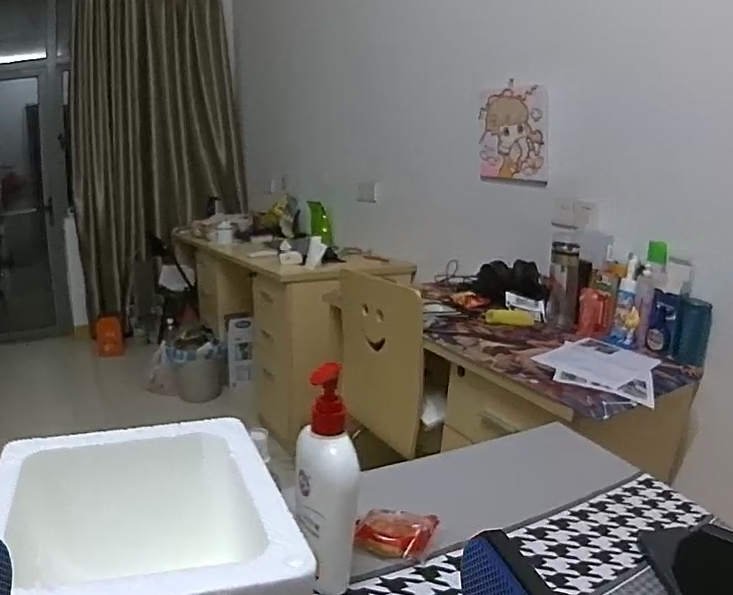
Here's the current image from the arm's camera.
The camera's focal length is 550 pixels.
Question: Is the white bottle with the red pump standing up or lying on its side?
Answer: The white bottle with the red pump is standing upright.

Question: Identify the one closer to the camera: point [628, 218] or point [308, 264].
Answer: point [628, 218]

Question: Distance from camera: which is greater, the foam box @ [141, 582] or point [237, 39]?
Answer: point [237, 39]

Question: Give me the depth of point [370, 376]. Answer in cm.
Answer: 142 centimetres

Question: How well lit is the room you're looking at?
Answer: Rather dim

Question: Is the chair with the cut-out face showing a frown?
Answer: No, the face cut into the chair's back is smiling.

